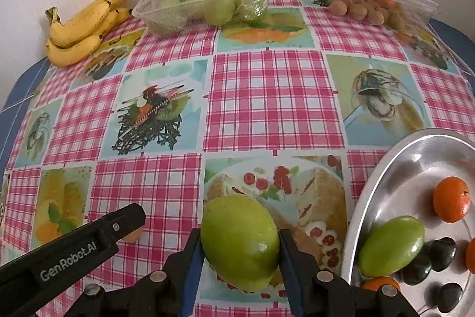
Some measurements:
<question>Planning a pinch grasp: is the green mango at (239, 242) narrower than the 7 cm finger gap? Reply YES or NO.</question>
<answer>YES</answer>
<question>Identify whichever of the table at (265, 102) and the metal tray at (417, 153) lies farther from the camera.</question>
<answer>table</answer>
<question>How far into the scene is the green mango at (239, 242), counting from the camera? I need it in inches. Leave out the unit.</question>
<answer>3.7</answer>
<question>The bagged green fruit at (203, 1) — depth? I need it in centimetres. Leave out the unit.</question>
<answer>19.7</answer>
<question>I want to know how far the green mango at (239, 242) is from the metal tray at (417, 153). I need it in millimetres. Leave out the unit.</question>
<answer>162</answer>
